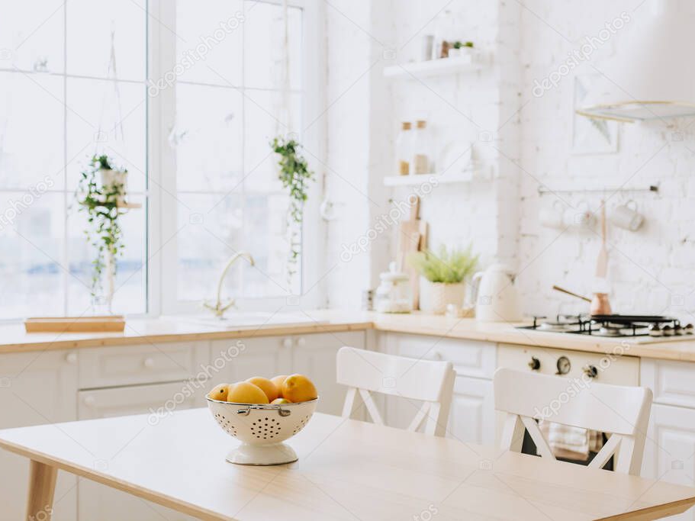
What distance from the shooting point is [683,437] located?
2867mm

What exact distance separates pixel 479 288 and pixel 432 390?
152 cm

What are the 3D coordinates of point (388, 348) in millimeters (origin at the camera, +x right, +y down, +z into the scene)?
(172, 367, 3881)

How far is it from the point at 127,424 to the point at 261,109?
98.1 inches

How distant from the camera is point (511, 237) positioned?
415 cm

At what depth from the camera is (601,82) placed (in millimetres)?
3326

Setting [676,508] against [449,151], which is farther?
[449,151]

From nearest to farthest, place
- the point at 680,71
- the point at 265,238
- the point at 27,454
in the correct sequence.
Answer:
1. the point at 27,454
2. the point at 680,71
3. the point at 265,238

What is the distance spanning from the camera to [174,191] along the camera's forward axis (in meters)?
4.20

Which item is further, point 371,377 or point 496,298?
point 496,298

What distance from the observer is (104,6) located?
3.99 meters

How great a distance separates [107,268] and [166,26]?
3.76 feet

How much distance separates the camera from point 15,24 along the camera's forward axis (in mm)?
3758

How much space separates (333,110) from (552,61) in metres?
1.18

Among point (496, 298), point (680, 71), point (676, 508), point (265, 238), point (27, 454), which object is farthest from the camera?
point (265, 238)

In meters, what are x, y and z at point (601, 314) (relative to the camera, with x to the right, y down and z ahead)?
(0.97, 0.21, 3.55)

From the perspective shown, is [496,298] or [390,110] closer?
[496,298]

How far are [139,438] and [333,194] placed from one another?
270 centimetres

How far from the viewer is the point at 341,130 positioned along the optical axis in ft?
15.3

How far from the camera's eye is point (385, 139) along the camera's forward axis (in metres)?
4.57

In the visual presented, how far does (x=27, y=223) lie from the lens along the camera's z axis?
3803 millimetres

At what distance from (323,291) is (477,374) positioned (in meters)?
1.38

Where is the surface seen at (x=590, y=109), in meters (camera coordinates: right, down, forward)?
(0.89, -0.55, 3.40)
